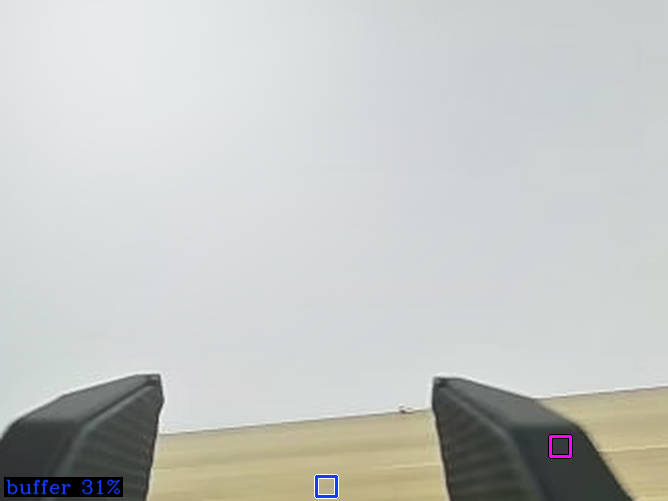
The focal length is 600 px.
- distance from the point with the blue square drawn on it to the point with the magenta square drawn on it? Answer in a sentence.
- The point with the blue square drawn on it and the point with the magenta square drawn on it are 19.2 inches apart.
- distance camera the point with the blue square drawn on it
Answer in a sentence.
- The point with the blue square drawn on it appears at a camera distance of 20.4 inches.
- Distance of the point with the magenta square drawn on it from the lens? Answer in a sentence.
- The distance between the camera and the point with the magenta square drawn on it comes out to 2.7 inches.
